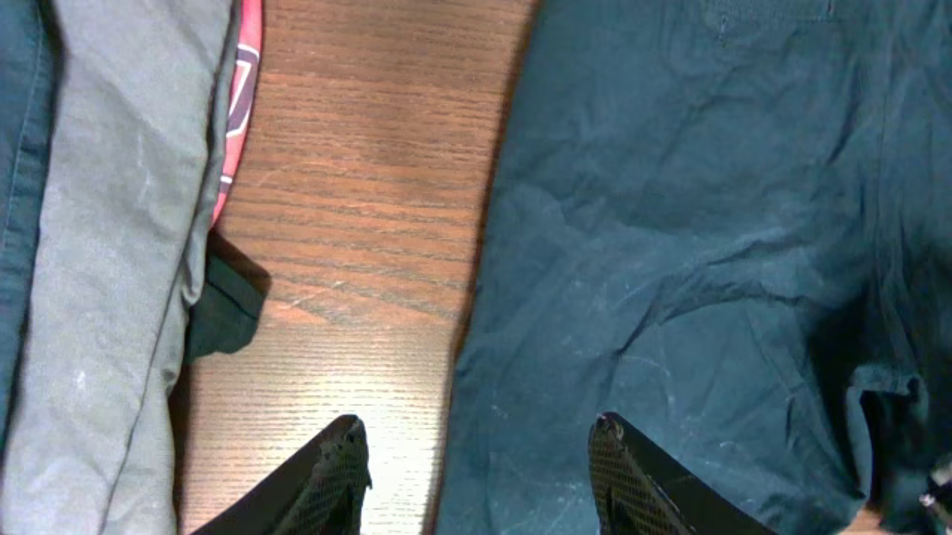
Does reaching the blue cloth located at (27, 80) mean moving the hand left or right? I'd say left.
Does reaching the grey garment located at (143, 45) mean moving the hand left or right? I'd say left.
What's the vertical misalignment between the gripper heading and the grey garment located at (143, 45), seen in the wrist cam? 0.067 metres up relative to the gripper axis.
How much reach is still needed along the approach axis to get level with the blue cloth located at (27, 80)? Roughly 0.155 metres.
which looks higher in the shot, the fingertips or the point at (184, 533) The fingertips are higher in the shot.
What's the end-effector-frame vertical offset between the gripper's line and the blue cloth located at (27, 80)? The blue cloth located at (27, 80) is 0.053 metres up.
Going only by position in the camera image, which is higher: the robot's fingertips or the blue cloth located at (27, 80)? In the camera image, the blue cloth located at (27, 80) appears higher than the robot's fingertips.
